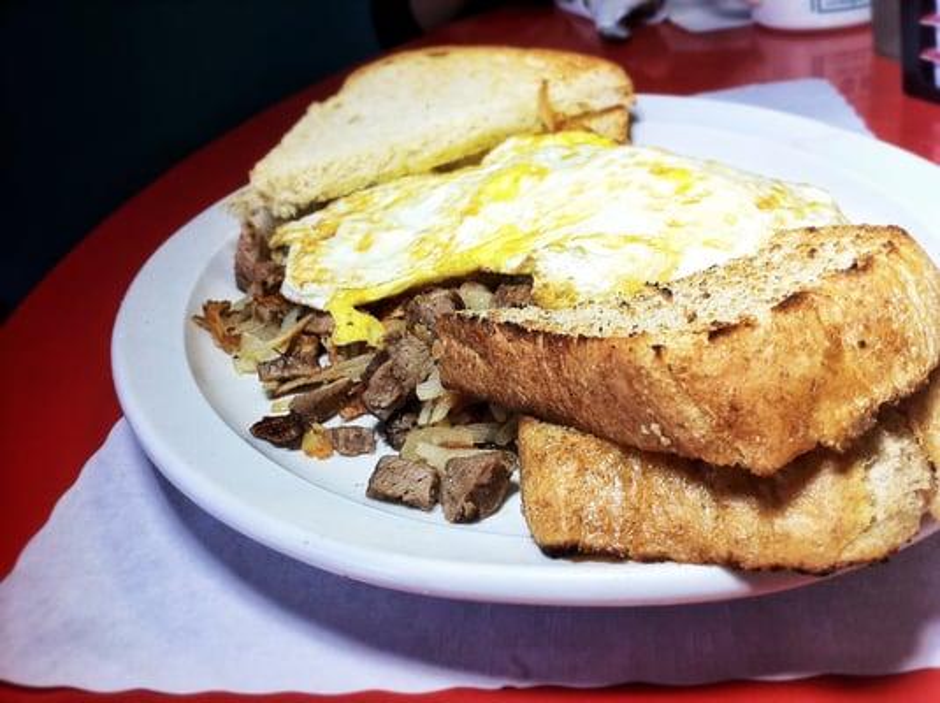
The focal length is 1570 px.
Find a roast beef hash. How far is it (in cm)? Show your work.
Position in the image: (369, 384)
Opposite edges: (204, 303), (510, 478)
Apparent size = √((510 − 204)² + (478 − 303)²) = 353 px
Actual size ≈ 10.2 cm
Distance = focal length × actual size ÷ apparent size = 1570 × 10.2 ÷ 353 = 45.4 cm
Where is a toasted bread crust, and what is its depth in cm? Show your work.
Position in the image: (723, 501)
Opposite edges: (522, 498), (923, 508)
Apparent size = √((923 − 522)² + (508 − 498)²) = 401 px
Actual size ≈ 9.2 cm
Distance = focal length × actual size ÷ apparent size = 1570 × 9.2 ÷ 401 = 36.0 cm
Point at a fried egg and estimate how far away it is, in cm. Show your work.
Position in the image: (536, 227)
Opposite edges: (273, 243), (826, 195)
Apparent size = √((826 − 273)² + (243 − 195)²) = 555 px
Actual size ≈ 16.7 cm
Distance = focal length × actual size ÷ apparent size = 1570 × 16.7 ÷ 555 = 47.2 cm
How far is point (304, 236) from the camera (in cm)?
51.7
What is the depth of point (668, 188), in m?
0.460
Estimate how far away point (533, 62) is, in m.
0.622
